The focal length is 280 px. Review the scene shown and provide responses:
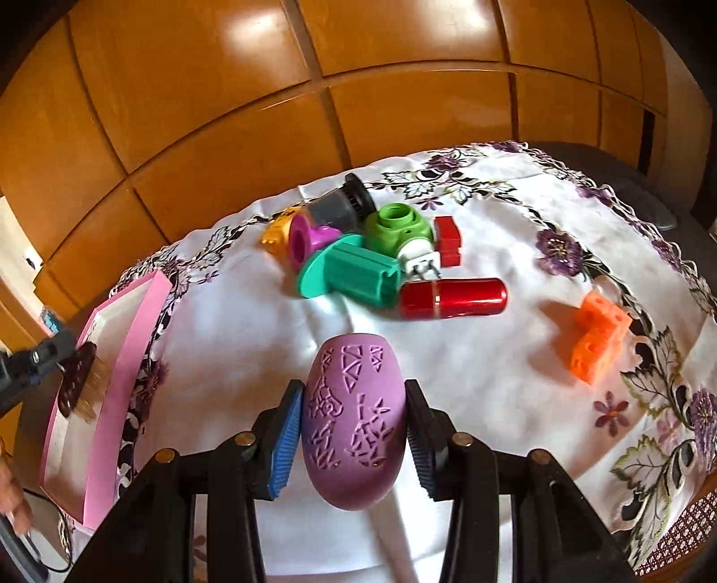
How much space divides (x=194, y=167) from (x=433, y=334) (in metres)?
0.46

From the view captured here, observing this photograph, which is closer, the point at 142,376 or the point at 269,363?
the point at 269,363

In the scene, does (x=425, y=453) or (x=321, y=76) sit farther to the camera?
(x=321, y=76)

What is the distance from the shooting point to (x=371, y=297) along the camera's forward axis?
18.7 cm

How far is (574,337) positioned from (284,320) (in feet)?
0.69

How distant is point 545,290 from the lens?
17.0 centimetres

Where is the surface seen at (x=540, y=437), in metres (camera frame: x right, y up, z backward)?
(0.098, -0.065, -0.109)

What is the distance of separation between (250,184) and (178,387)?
37.6 cm

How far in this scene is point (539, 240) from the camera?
0.663ft

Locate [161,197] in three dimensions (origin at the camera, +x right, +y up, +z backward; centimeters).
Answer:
(-35.2, 21.3, -38.5)

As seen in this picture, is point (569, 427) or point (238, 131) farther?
point (238, 131)

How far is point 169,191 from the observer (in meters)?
0.38

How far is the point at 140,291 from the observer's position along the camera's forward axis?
0.943 feet

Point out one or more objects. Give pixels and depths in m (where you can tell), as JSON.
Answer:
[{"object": "comb", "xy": [79, 380]}, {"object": "white flowered cloth", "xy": [250, 360], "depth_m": 0.188}, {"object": "tray", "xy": [134, 341], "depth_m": 0.212}]

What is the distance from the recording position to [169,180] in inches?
14.58

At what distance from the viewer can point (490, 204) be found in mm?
251

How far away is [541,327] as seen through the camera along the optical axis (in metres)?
0.15

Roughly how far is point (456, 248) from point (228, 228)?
0.996 feet
